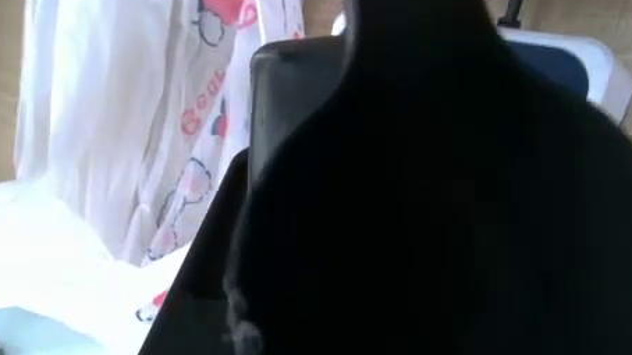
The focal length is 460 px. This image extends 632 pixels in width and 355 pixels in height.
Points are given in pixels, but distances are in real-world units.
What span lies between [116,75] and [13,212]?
0.361 feet

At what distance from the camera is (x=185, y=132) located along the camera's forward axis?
32.1 cm

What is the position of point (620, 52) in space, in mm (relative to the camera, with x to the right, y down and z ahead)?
(115, -48, 177)

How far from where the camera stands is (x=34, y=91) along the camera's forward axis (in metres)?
0.293

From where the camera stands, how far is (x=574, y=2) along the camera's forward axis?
0.187m

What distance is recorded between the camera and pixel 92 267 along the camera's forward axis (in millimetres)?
230

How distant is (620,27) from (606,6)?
10 mm

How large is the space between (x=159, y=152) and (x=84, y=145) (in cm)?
5.1

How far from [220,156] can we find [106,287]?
108 millimetres

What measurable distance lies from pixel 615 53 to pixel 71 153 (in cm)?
31.6

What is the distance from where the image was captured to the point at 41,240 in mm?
242

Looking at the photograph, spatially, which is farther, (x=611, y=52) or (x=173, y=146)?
(x=173, y=146)

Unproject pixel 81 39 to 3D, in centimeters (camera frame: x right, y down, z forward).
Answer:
(-15.1, -8.9, 28.4)

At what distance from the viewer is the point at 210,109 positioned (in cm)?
30.9

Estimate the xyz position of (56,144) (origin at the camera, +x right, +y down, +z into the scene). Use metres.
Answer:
(-0.180, -0.023, 0.304)

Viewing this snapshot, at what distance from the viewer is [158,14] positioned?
0.307m

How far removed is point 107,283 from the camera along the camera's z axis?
23.1 cm

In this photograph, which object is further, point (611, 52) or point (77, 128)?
point (77, 128)

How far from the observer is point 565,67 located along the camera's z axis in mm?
183

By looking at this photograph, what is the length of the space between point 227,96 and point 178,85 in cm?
5.7

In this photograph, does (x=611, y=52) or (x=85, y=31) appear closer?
(x=611, y=52)
